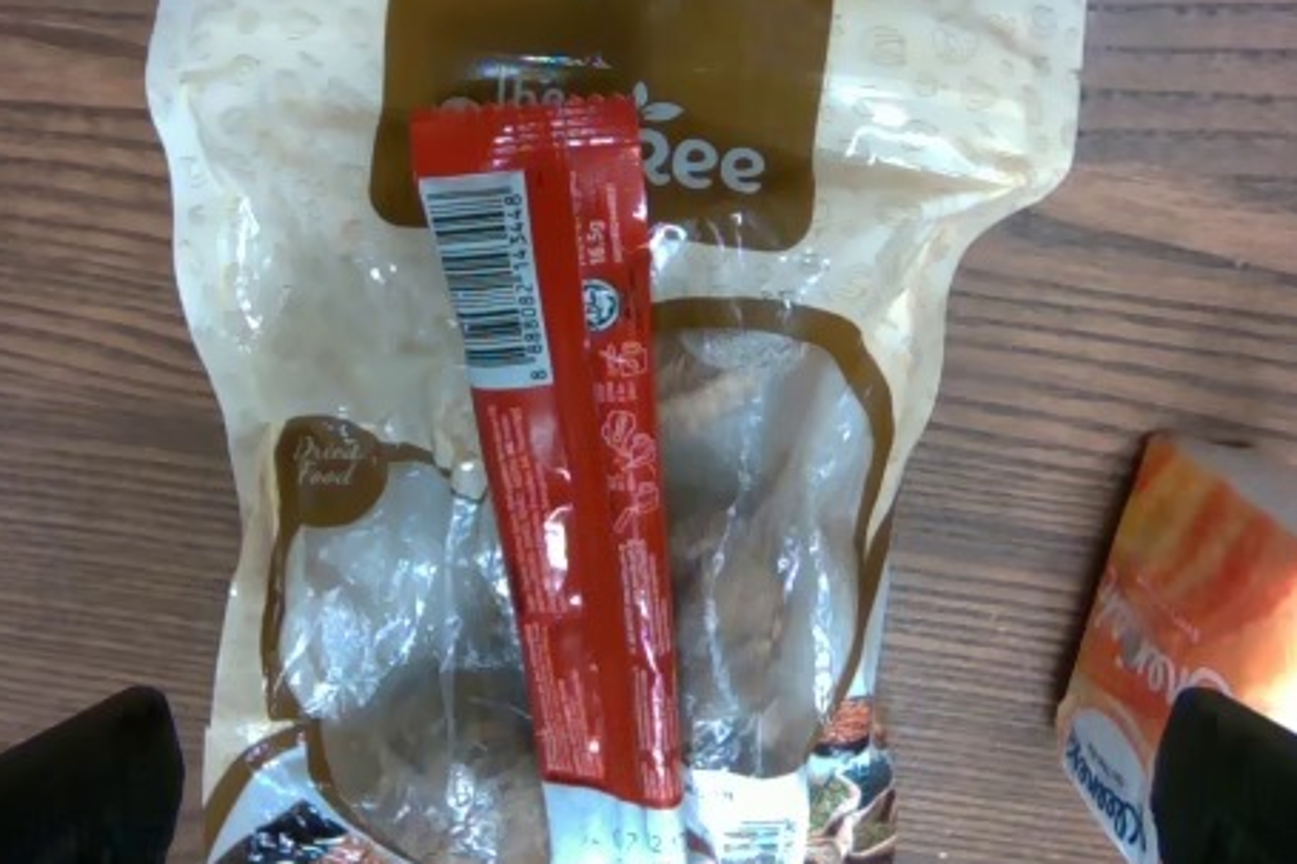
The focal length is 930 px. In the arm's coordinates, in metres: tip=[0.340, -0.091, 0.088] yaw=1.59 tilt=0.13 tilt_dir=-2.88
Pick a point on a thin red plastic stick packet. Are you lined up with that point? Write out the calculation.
Thin red plastic stick packet: pixel (523, 169)
Spot straight below the gripper: (657, 505)
Error right in the picture ≈ -0.020 m
Error up in the picture ≈ 0.052 m
Picture right, in the arm's axes = (cos(yaw), sin(yaw)) = (cos(1.59), sin(1.59)) = (-0.019, 1.000)
Picture up, in the arm's axes = (-sin(yaw), cos(yaw)) = (-1.000, -0.019)
Move = error right * picture right + error up * picture up = -0.020 * (-0.019, 1.000) + 0.052 * (-1.000, -0.019) = (-0.052, -0.021) m
Target = tip + move = (0.340, -0.091) + (-0.052, -0.021) = (0.288, -0.112) m
Distance to move = sqrt((-0.052)^2 + (-0.021)^2) = 0.056 m
Lined up (within 0.02 m)? 0.056 >= 0.02, so no
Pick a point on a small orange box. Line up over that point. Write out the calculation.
Small orange box: pixel (1269, 594)
Spot straight below the gripper: (657, 505)
Error right in the picture ≈ 0.096 m
Error up in the picture ≈ -0.009 m
Picture right, in the arm's axes = (cos(yaw), sin(yaw)) = (cos(1.59), sin(1.59)) = (-0.019, 1.000)
Picture up, in the arm's axes = (-sin(yaw), cos(yaw)) = (-1.000, -0.019)
Move = error right * picture right + error up * picture up = 0.096 * (-0.019, 1.000) + (-0.009) * (-1.000, -0.019) = (0.007, 0.096) m
Target = tip + move = (0.340, -0.091) + (0.007, 0.096) = (0.347, 0.005) m
Distance to move = sqrt(0.007^2 + 0.096^2) = 0.096 m
Lined up to begin with (within 0.02 m)? 0.096 >= 0.02, so no
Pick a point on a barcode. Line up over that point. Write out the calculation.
Barcode: pixel (480, 220)
Spot straight below the gripper: (657, 505)
Error right in the picture ≈ -0.026 m
Error up in the picture ≈ 0.046 m
Picture right, in the arm's axes = (cos(yaw), sin(yaw)) = (cos(1.59), sin(1.59)) = (-0.019, 1.000)
Picture up, in the arm's axes = (-sin(yaw), cos(yaw)) = (-1.000, -0.019)
Move = error right * picture right + error up * picture up = -0.026 * (-0.019, 1.000) + 0.046 * (-1.000, -0.019) = (-0.046, -0.027) m
Target = tip + move = (0.340, -0.091) + (-0.046, -0.027) = (0.294, -0.118) m
Distance to move = sqrt((-0.046)^2 + (-0.027)^2) = 0.053 m
Lined up to begin with (within 0.02 m)? 0.053 >= 0.02, so no
